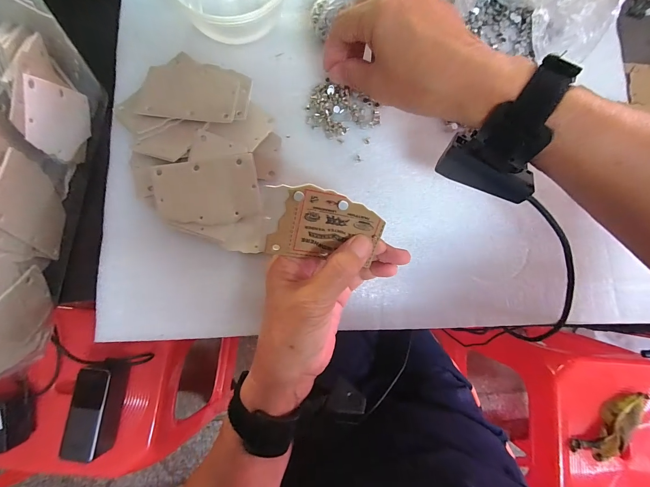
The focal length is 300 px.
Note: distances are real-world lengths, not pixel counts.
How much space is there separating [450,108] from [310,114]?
13.6cm

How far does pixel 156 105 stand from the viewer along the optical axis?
257 millimetres

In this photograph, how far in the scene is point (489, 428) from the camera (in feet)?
1.253

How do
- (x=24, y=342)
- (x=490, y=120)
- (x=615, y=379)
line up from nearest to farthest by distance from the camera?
(x=490, y=120), (x=24, y=342), (x=615, y=379)

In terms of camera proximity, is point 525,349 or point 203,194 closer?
point 203,194

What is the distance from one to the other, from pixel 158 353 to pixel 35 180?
15.43 inches

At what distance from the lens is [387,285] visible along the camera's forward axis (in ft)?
0.892

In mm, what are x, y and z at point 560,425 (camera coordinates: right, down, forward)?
(431, 333, 542)

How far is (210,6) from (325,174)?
0.200 m

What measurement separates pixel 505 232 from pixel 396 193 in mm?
112

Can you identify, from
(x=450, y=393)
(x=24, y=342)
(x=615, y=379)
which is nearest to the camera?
(x=24, y=342)

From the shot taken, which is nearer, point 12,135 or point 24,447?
point 12,135

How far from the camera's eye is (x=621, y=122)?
15.8 cm

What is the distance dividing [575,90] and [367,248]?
149 mm

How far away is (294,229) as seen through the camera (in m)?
0.208

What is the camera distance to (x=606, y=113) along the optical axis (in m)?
0.159

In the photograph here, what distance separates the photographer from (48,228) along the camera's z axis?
0.237 meters

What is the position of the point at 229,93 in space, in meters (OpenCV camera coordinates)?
(-0.083, -0.130, 0.257)

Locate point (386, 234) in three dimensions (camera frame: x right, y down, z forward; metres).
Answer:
(0.056, -0.008, 0.273)

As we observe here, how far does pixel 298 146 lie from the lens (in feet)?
0.912

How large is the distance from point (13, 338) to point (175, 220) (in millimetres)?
135

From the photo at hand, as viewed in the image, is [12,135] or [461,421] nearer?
[12,135]

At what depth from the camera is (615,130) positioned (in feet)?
0.521
